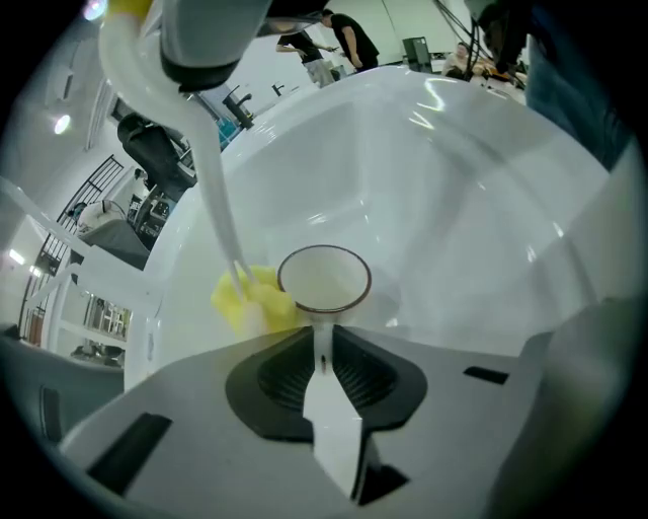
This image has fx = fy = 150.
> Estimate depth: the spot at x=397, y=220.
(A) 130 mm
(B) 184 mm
(B) 184 mm
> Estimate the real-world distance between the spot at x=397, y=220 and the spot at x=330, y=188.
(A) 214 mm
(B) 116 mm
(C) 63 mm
(B) 116 mm
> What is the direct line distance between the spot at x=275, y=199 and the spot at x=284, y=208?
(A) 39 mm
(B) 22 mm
(B) 22 mm
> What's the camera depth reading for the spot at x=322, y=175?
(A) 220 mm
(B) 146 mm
(A) 220 mm
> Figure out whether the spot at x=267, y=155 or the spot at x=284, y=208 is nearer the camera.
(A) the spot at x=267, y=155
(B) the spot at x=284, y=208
(A) the spot at x=267, y=155
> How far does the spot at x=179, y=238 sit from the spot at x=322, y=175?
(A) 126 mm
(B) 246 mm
(B) 246 mm
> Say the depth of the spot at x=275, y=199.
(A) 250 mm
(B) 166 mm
(A) 250 mm
